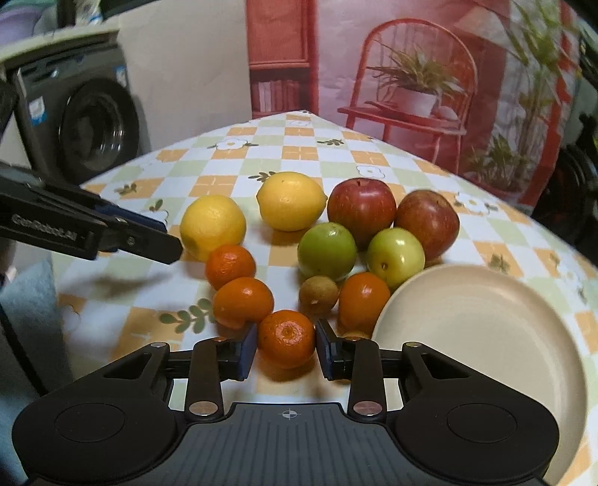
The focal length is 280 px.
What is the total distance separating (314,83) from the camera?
724 millimetres

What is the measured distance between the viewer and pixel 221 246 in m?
0.206

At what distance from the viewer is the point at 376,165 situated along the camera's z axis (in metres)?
0.388

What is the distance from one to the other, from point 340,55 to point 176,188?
671 mm

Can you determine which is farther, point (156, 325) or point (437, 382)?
point (156, 325)

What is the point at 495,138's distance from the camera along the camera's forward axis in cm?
73.5

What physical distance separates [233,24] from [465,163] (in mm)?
1056

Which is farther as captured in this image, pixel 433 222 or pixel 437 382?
pixel 433 222

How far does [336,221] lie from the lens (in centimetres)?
23.4

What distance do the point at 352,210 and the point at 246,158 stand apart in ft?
0.795

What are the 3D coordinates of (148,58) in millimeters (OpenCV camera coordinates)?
(-618, -906, 881)

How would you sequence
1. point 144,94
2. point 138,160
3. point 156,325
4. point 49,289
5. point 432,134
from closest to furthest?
point 156,325
point 49,289
point 138,160
point 432,134
point 144,94

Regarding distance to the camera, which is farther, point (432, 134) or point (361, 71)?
point (432, 134)

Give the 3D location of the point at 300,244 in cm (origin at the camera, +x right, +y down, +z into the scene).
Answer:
(1.0, -1.3, 21.8)

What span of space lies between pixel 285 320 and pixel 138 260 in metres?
0.179

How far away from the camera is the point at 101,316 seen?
0.643 feet

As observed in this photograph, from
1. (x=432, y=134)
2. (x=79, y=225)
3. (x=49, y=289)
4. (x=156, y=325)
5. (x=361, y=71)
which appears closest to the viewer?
(x=79, y=225)

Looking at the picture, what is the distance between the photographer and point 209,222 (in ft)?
0.696

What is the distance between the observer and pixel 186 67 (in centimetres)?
93.2

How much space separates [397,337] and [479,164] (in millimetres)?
1012

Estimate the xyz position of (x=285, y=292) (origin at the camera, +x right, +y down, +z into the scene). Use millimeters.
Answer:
(-1, 25, 219)

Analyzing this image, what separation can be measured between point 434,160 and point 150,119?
1252mm

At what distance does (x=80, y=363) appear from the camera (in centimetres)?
16.2
